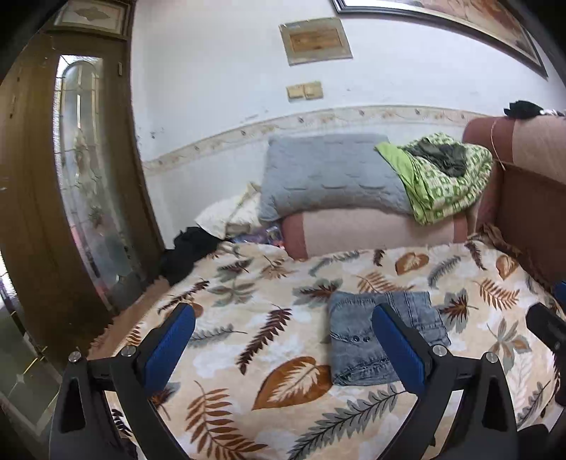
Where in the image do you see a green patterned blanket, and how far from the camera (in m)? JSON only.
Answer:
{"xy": [446, 180], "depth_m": 0.578}

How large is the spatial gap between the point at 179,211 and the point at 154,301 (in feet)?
2.55

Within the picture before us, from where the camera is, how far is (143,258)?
3.726 feet

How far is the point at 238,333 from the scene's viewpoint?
49.5 centimetres

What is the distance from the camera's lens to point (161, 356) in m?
0.07

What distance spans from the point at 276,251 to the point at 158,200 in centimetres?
92.7

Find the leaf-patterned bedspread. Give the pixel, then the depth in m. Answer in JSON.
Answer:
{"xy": [290, 382], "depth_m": 0.346}

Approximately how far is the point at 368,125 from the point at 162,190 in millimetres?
1284

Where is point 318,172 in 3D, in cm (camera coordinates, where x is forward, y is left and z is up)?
(79.7, -14.2, 27.2)

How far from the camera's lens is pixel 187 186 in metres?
1.20

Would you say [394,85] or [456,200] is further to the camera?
[394,85]

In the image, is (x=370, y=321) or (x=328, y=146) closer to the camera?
(x=370, y=321)

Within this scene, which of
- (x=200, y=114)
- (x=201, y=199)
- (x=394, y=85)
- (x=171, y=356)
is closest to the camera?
(x=171, y=356)

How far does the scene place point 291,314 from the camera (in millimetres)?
542

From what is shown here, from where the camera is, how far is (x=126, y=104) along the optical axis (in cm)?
89.7

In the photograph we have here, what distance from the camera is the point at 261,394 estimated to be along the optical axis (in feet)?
1.07

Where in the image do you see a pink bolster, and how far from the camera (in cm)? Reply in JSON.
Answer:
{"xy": [371, 234], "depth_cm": 77.7}

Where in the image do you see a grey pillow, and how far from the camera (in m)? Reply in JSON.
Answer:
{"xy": [329, 173], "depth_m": 0.781}

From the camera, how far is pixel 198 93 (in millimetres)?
960

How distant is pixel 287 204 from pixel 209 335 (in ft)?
1.80

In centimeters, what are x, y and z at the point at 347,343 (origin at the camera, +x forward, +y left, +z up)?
(36.2, -12.2, -18.6)
